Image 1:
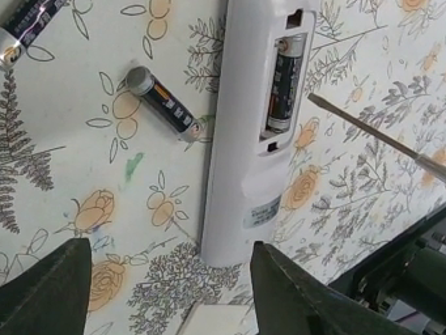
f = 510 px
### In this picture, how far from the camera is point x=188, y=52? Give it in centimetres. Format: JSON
{"estimate_cm": 20.0}

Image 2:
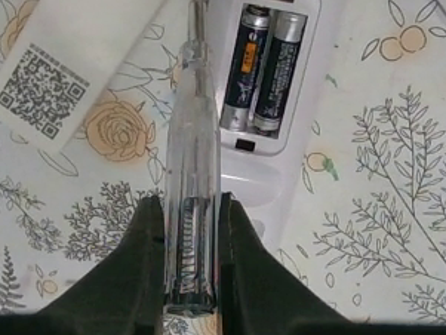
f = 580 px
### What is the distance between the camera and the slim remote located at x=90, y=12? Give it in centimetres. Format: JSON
{"estimate_cm": 19.4}

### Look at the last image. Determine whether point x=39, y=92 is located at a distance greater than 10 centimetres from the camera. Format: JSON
{"estimate": true}

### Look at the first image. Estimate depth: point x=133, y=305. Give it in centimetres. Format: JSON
{"estimate_cm": 24.2}

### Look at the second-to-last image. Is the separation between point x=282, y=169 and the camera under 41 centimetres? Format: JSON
{"estimate": true}

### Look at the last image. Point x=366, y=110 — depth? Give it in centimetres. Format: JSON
{"estimate_cm": 22.1}

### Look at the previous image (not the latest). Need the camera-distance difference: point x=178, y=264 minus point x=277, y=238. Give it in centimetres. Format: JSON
{"estimate_cm": -6.6}

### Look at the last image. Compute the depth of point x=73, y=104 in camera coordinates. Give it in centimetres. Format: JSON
{"estimate_cm": 21.0}

